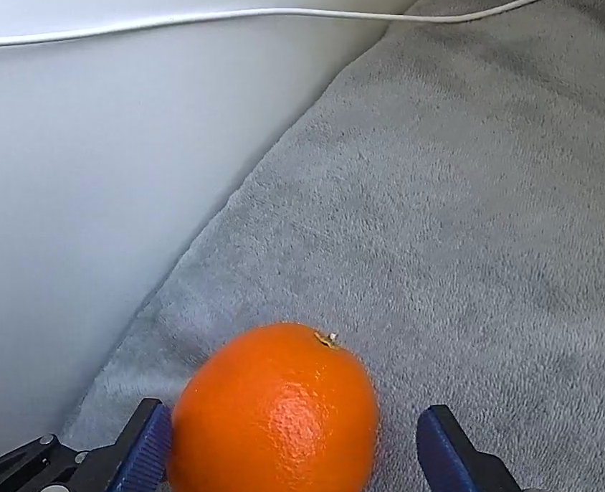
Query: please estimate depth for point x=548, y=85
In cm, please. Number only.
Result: 14.3
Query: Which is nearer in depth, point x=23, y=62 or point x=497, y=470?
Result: point x=497, y=470
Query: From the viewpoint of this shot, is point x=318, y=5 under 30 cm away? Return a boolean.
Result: True
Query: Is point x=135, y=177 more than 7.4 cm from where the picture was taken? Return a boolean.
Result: True
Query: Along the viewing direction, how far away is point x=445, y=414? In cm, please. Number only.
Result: 9.8
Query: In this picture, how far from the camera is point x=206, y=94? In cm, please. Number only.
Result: 16.7
